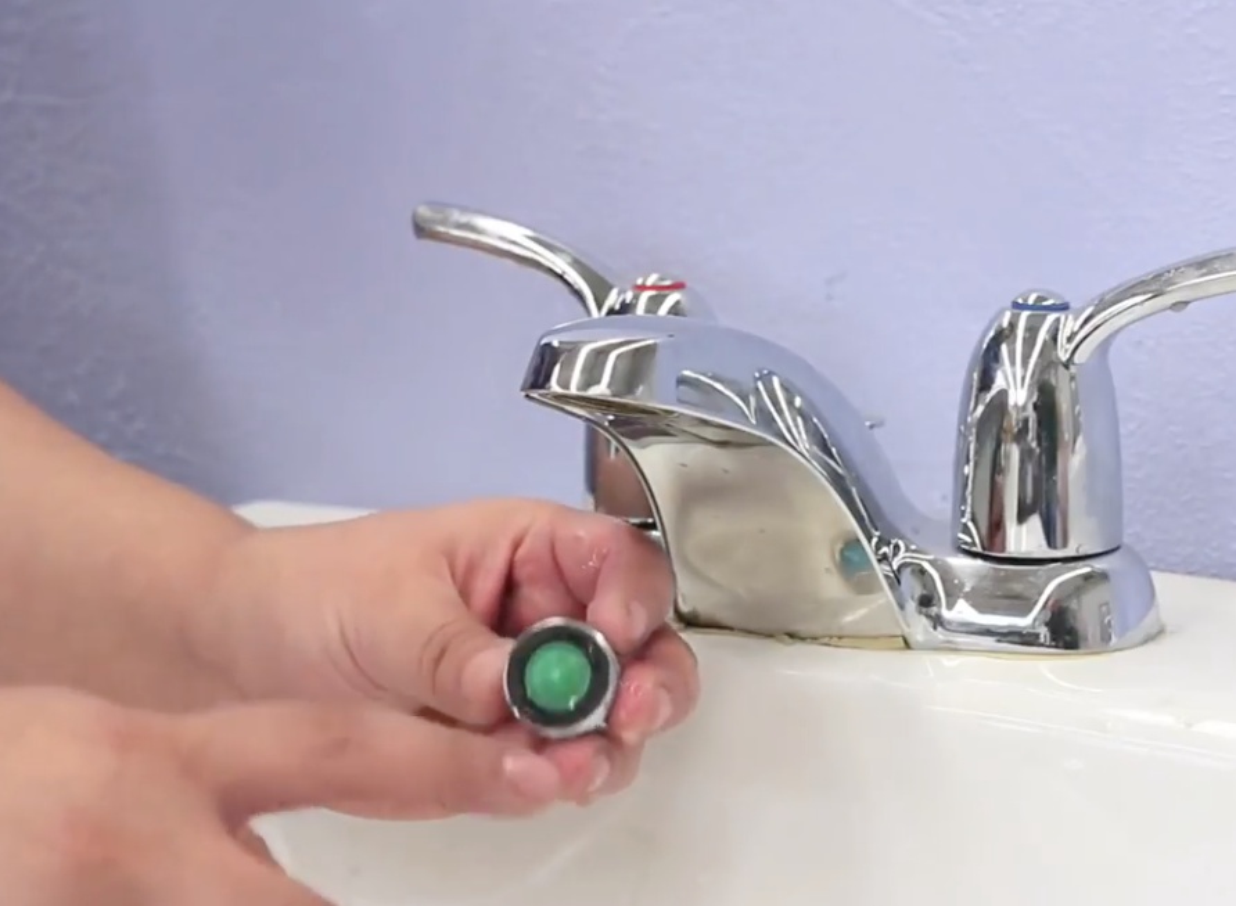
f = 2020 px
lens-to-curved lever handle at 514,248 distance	0.513 meters
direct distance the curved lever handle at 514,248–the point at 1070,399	0.144 meters
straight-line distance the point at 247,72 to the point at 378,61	0.047 meters
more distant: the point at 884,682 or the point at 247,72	The point at 247,72
